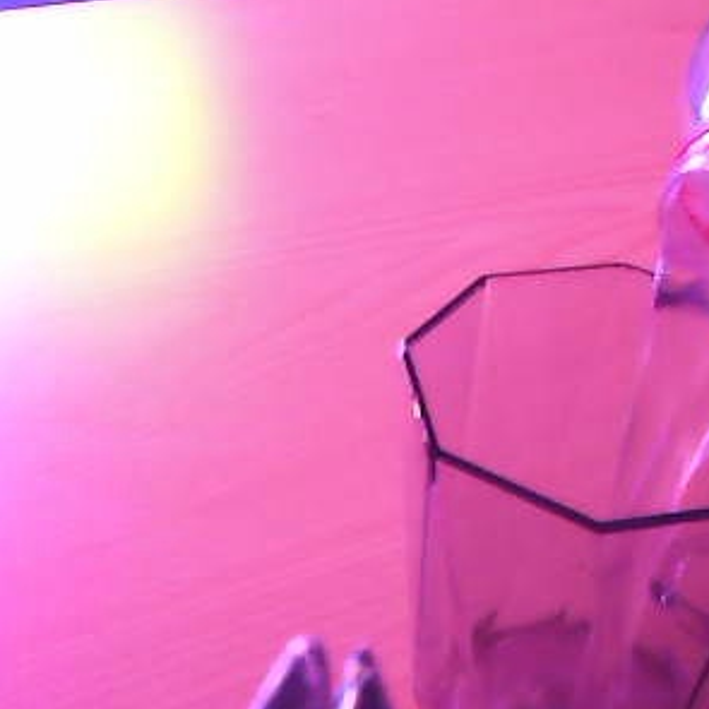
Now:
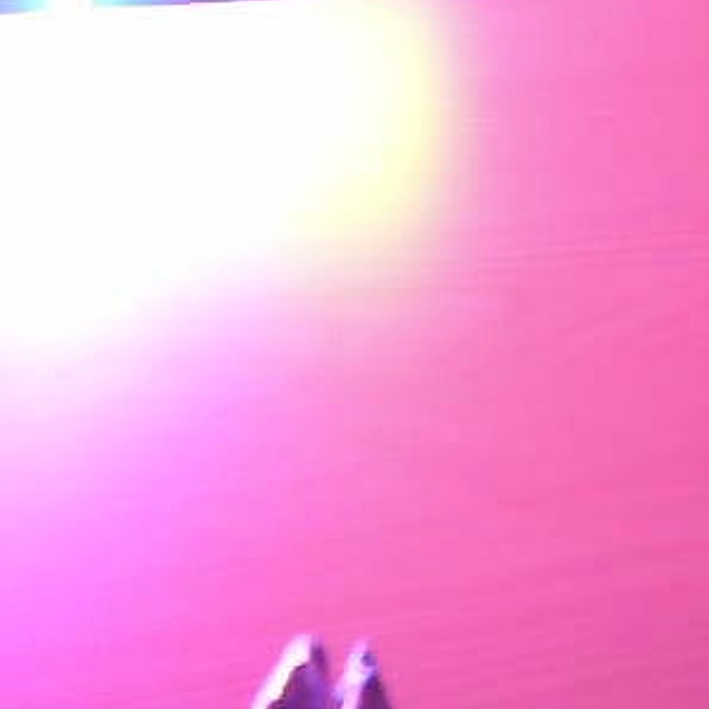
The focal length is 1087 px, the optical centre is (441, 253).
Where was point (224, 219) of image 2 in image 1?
out of view
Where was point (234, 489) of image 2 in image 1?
out of view
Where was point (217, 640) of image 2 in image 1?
out of view
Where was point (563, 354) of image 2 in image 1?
[266, 352]
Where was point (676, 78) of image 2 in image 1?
[394, 69]
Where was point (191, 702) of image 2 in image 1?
out of view
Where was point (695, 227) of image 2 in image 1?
[404, 213]
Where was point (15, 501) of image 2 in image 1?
out of view
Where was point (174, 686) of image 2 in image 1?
out of view
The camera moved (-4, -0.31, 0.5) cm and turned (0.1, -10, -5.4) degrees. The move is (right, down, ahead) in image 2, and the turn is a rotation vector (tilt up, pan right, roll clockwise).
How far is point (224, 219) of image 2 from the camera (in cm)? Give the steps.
In image 1: out of view, so can't triangulate
Estimated depth: about 46.0 cm
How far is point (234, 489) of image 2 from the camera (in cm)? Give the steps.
In image 1: out of view, so can't triangulate
Estimated depth: about 32.1 cm
